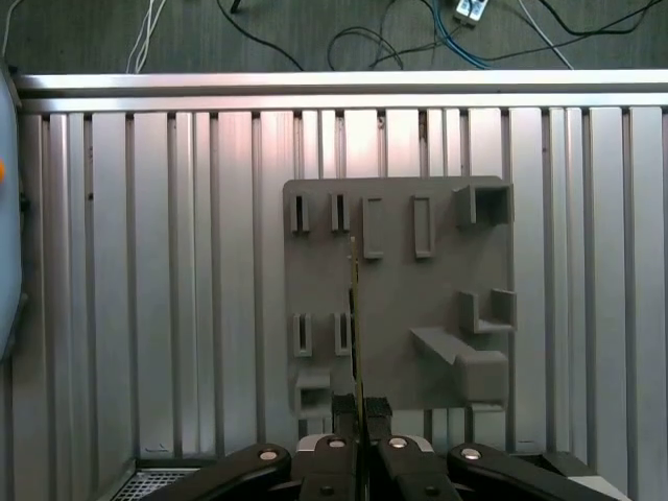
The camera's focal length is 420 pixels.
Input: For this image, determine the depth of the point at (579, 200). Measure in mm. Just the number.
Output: 395
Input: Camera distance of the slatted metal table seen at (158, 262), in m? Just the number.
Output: 0.387
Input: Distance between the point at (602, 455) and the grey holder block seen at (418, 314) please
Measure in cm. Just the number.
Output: 22.7
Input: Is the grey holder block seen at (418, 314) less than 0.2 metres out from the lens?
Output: no
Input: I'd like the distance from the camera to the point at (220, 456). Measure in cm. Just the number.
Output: 38.7
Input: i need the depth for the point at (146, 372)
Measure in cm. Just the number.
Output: 38.6
